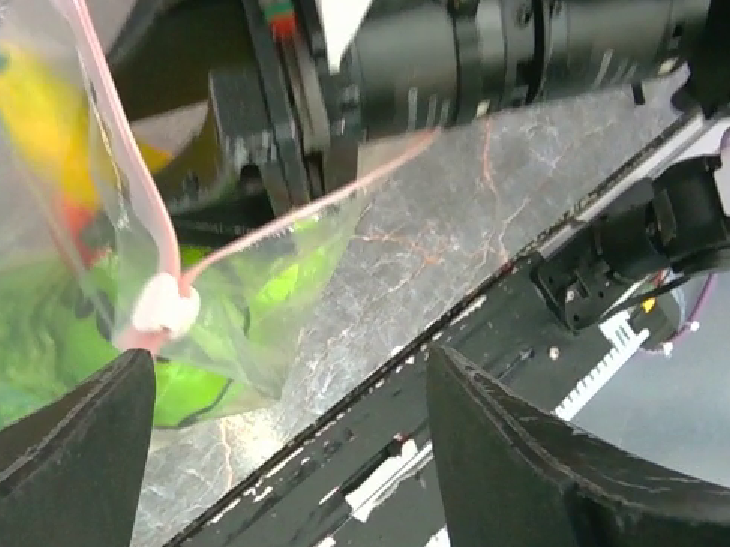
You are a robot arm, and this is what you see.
<question>Estimate the distance between the camera and point <66, 441>.
A. 1.3 inches
B. 3.5 inches
C. 2.2 inches</question>
<answer>B. 3.5 inches</answer>
<question>Depth comparison between point <703, 62> and point <684, 360>: which is farther?
A. point <703, 62>
B. point <684, 360></question>
<answer>B. point <684, 360></answer>
<question>What's the camera depth reading for point <406, 107>?
A. 3.5 inches
B. 29.9 inches
C. 14.7 inches
D. 7.2 inches</question>
<answer>D. 7.2 inches</answer>
<question>What's the depth to point <682, 378>?
A. 64.2 inches
B. 15.7 inches
C. 25.1 inches
D. 40.1 inches</question>
<answer>C. 25.1 inches</answer>
<question>How far does point <628, 297> lie from the point of view of this shot?
A. 24.7 inches
B. 3.1 inches
C. 6.2 inches
D. 12.3 inches</question>
<answer>A. 24.7 inches</answer>
<question>How long would a straight line from point <628, 297> to point <660, 200> be?
A. 2.7 inches
B. 8.4 inches
C. 4.7 inches</question>
<answer>C. 4.7 inches</answer>
<question>Please determine how far apart point <682, 378> and point <406, 107> are.
A. 21.9 inches
B. 45.9 inches</question>
<answer>A. 21.9 inches</answer>
<question>Distance of point <66, 441> relative to point <684, 360>?
A. 71.5 inches
B. 43.0 inches
C. 25.8 inches</question>
<answer>C. 25.8 inches</answer>
